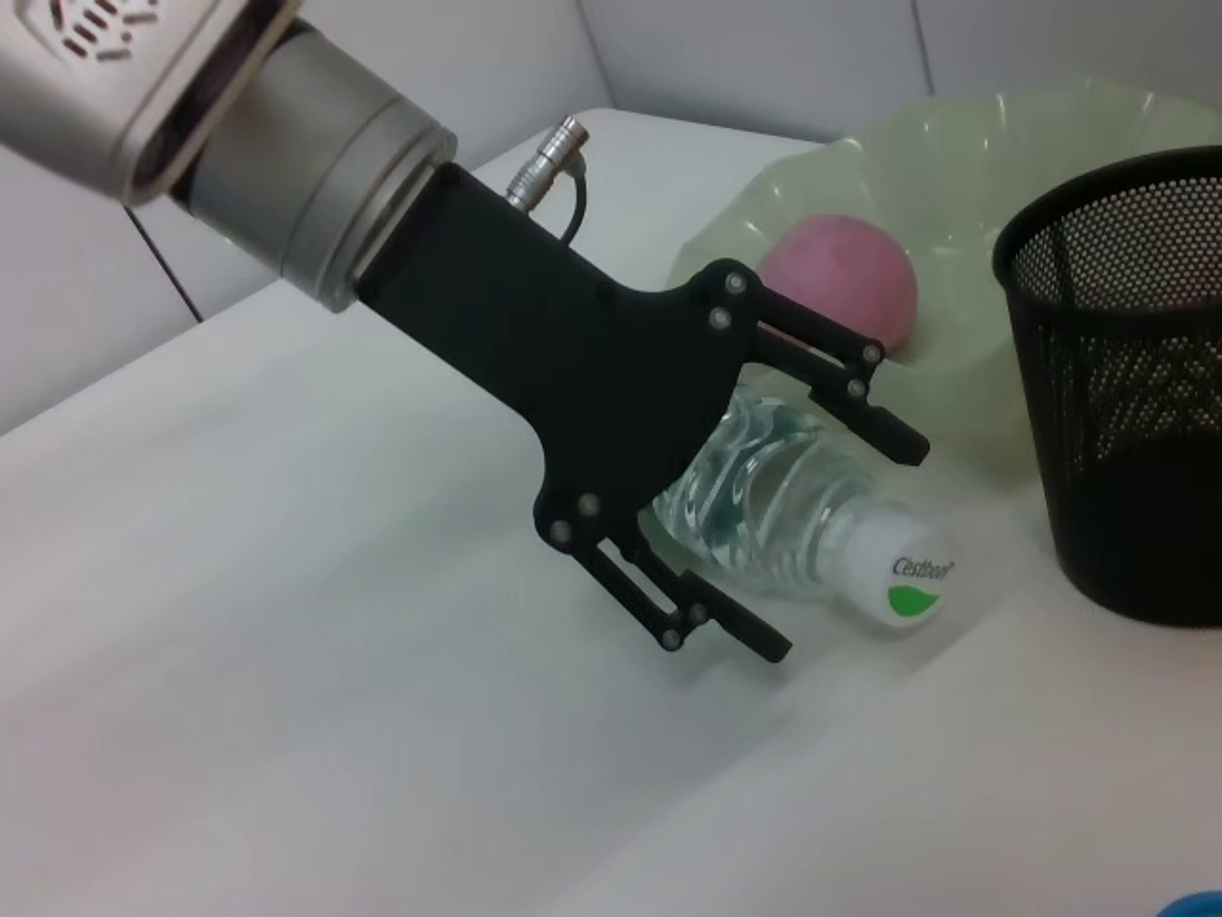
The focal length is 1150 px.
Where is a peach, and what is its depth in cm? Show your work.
Pixel: (841, 289)
Edge pixels: (783, 237), (915, 305)
Size in the image = sqrt((915 - 783)^2 + (305 - 237)^2) = 148 px
Physical size ≈ 5.6 cm
Distance from the camera = focal length * physical size / size in the image = 1150 * 5.6 / 148 = 43.5 cm
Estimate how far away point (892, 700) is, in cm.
33.0
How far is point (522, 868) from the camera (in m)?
0.329
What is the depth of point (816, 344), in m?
0.304
